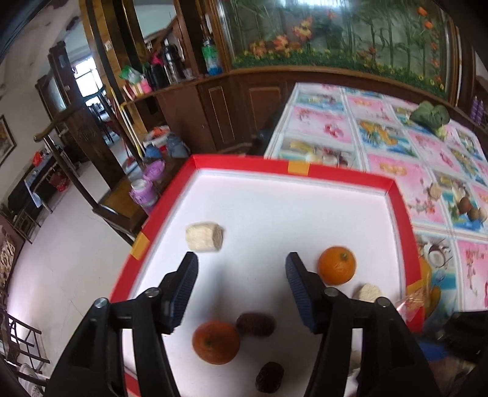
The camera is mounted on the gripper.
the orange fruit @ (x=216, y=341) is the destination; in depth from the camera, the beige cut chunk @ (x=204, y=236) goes closer
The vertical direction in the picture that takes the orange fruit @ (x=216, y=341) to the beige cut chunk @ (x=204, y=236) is up.
